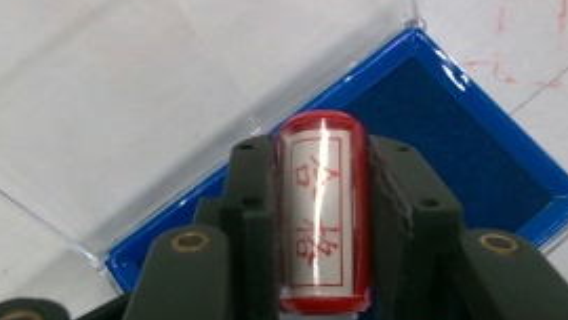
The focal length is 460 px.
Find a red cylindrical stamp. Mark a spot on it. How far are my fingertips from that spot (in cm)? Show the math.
Where the fingertips would meet: at (308, 199), depth ≈ 10.8 cm
Red cylindrical stamp: at (320, 171), depth ≈ 10.4 cm
Ahead = object depth - fingertip depth = 10.4 - 10.8 = -0.4 cm
Right of the fingertips ≈ 0.3 cm
Down from the fingertips ≈ -0.6 cm
Straight-line distance = sqrt(ahead^2 + right^2 + down^2) = sqrt((-0.4)^2 + 0.3^2 + (-0.6)^2) = 0.8 cm
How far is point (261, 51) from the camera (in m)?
0.178
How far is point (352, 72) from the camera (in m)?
0.153
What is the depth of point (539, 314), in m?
0.063
